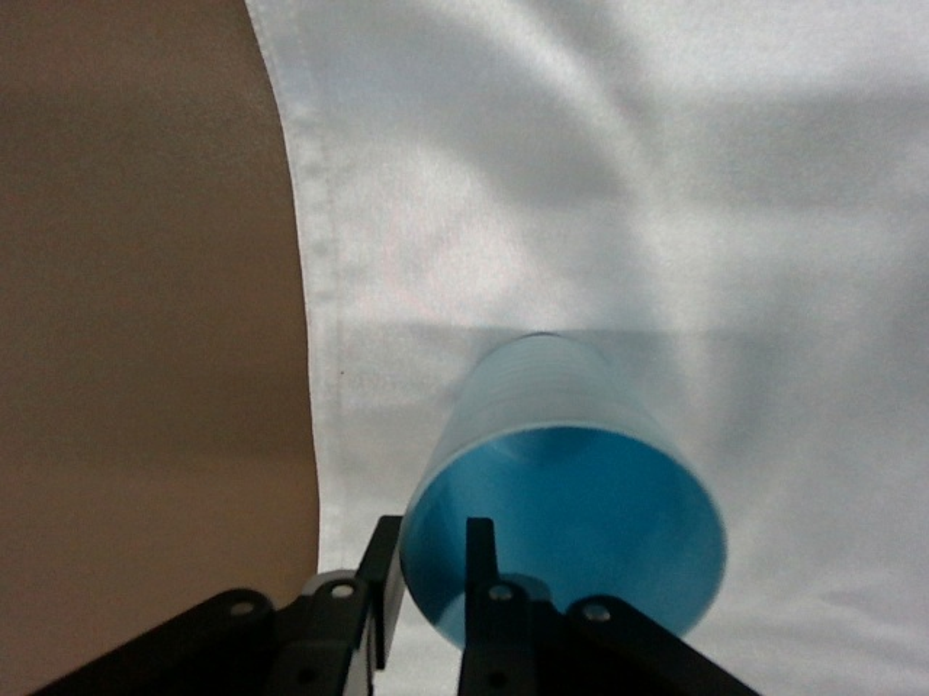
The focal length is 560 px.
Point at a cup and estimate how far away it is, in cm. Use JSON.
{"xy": [549, 450], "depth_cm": 21.2}
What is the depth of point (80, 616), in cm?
26.9
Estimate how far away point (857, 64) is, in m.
0.16
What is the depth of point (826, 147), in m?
0.17
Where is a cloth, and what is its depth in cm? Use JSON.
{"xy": [675, 184], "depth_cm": 17.5}
